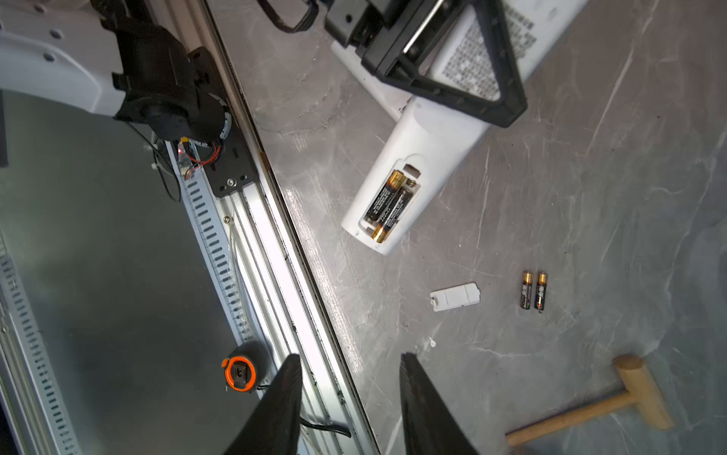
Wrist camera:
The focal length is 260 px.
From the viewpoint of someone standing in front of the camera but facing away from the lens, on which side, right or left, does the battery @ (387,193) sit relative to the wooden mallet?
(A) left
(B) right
A
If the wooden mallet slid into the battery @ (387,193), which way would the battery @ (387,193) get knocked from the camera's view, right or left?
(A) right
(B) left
B
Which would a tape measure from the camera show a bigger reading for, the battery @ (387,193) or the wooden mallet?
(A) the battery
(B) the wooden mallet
B
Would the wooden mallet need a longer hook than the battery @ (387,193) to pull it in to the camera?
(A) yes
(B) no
A
